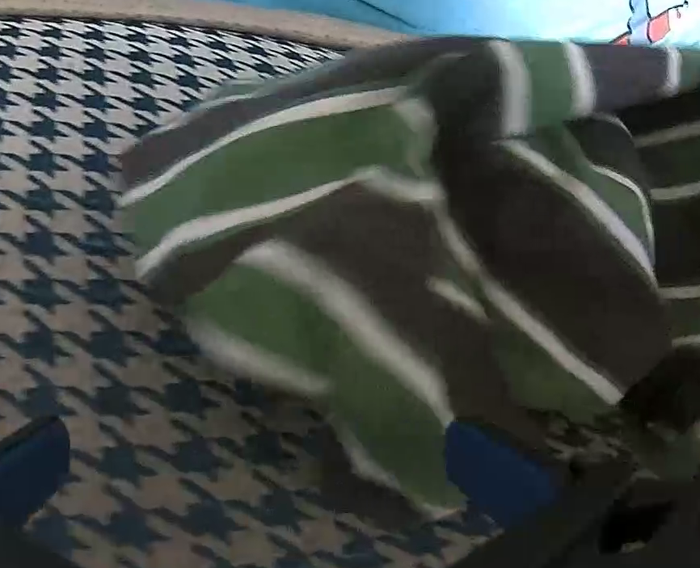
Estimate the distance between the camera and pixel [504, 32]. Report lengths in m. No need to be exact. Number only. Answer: 0.49
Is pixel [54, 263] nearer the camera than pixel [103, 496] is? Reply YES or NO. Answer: NO
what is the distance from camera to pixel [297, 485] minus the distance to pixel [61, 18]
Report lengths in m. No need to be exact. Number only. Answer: -0.11
